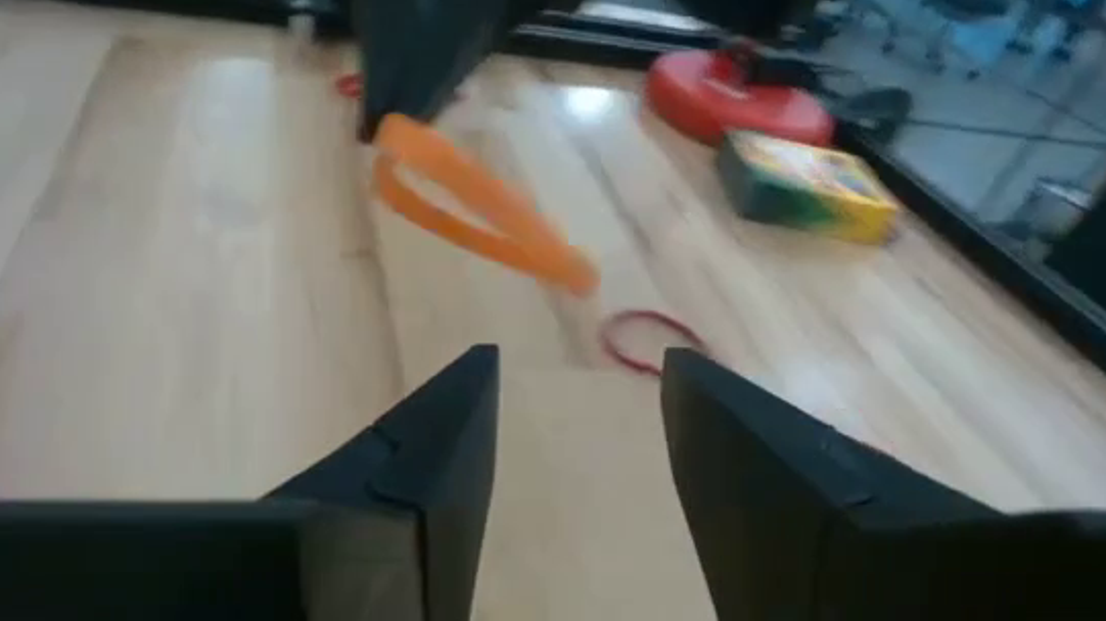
the yellow-green crayon box length estimate (inches) = 4.3
the yellow-green crayon box camera range (inches) = 15.7
